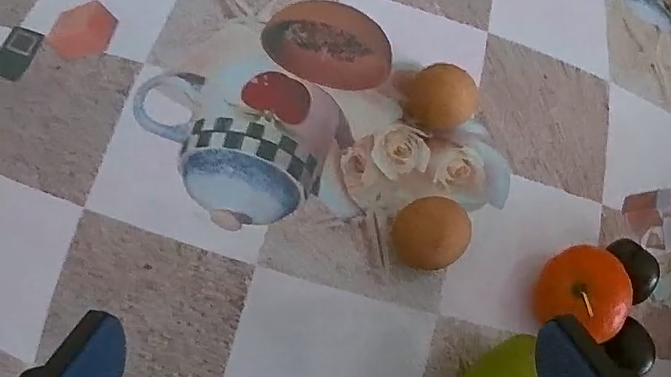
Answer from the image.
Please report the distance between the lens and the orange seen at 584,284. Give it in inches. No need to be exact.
I'd estimate 6 in.

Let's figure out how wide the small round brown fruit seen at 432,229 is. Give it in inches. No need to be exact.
1 in wide.

